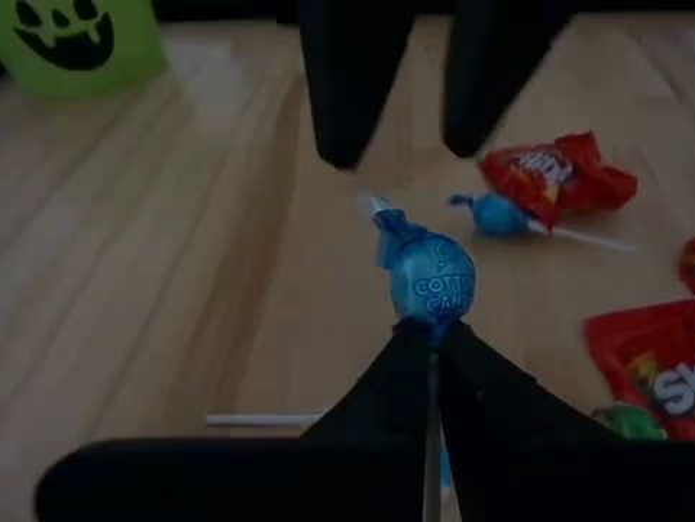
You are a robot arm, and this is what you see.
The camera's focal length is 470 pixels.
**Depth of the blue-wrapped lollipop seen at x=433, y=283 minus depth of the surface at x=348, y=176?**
about -174 mm

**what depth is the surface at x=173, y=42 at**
about 437 mm

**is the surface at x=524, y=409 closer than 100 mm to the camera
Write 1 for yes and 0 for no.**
1

